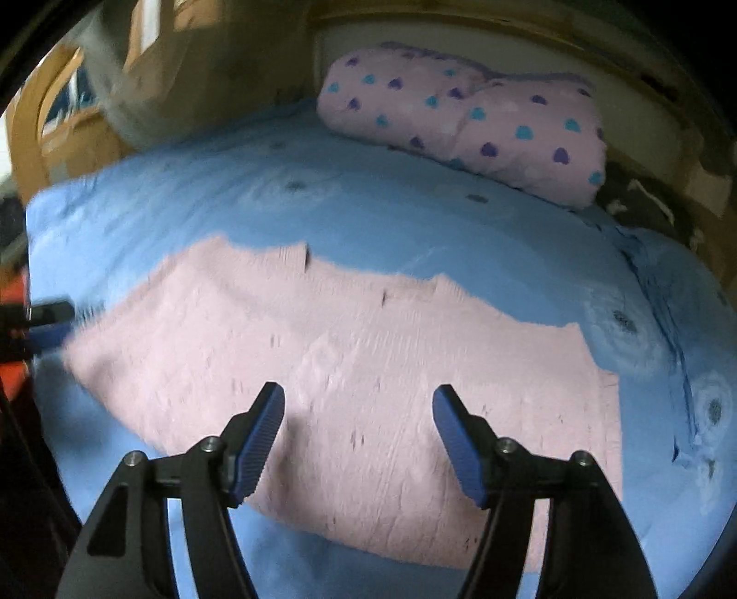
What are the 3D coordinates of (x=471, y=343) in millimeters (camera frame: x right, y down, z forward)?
(102, 27, 237)

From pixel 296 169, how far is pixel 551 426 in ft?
2.062

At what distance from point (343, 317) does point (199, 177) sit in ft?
1.823

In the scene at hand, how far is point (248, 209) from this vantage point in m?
0.410

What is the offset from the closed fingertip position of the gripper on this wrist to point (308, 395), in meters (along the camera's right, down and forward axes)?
(-0.036, 0.023, 0.068)

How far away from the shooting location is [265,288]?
0.274 metres

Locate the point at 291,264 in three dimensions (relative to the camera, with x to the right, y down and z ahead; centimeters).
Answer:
(-7.1, -5.3, 30.0)

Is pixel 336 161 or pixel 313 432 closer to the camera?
pixel 313 432

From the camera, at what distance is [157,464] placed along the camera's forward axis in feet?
0.213

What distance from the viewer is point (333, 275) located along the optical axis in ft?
0.950

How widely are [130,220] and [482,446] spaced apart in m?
0.636

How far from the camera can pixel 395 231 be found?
379 mm

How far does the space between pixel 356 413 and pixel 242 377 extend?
9.3 cm

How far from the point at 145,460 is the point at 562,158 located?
78.2cm

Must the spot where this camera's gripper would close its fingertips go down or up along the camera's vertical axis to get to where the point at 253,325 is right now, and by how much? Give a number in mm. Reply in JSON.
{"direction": "up", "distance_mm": 25}

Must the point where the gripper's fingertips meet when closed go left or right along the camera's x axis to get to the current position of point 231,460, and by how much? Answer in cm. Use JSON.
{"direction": "left", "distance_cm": 3.8}

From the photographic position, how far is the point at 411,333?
243 mm

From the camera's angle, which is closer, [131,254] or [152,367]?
[152,367]

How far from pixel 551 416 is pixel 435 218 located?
0.339 metres

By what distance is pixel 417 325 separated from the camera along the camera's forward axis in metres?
0.251

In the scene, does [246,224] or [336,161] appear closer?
[246,224]

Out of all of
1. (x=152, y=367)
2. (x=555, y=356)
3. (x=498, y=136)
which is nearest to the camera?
(x=152, y=367)

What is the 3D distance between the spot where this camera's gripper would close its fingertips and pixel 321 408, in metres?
0.072

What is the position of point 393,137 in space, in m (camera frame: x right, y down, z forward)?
(0.103, -0.497, 0.681)

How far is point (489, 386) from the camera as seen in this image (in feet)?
0.680

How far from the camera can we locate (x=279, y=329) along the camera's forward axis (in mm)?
241

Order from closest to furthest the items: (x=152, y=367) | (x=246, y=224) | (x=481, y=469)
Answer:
(x=481, y=469)
(x=152, y=367)
(x=246, y=224)
